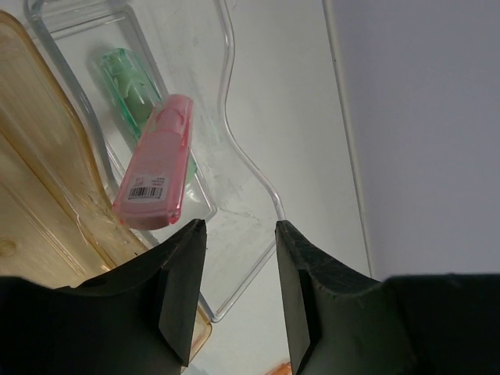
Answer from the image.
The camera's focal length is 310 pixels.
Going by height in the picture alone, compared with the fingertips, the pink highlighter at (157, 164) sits higher.
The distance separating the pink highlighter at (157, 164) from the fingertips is 2 inches.
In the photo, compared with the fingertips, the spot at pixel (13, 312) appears lower.
